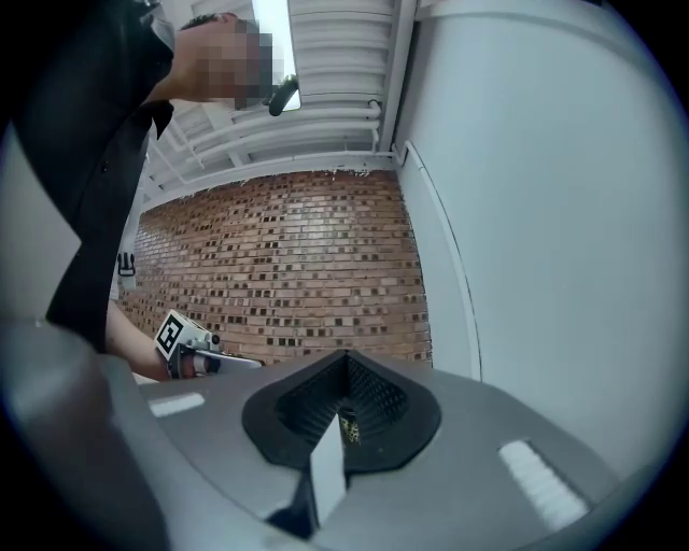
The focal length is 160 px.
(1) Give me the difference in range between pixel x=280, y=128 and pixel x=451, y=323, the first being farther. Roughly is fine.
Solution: Approximately 411 millimeters.
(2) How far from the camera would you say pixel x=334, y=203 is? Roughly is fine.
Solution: Looks like 1248 millimeters.
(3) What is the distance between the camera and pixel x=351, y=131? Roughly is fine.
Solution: It's about 1414 millimeters away.
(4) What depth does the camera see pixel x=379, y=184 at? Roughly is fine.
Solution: Estimated at 1332 millimeters.
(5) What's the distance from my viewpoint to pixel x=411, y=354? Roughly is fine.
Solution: 887 millimeters, roughly.
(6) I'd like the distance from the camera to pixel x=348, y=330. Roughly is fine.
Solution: It's 936 millimeters away.
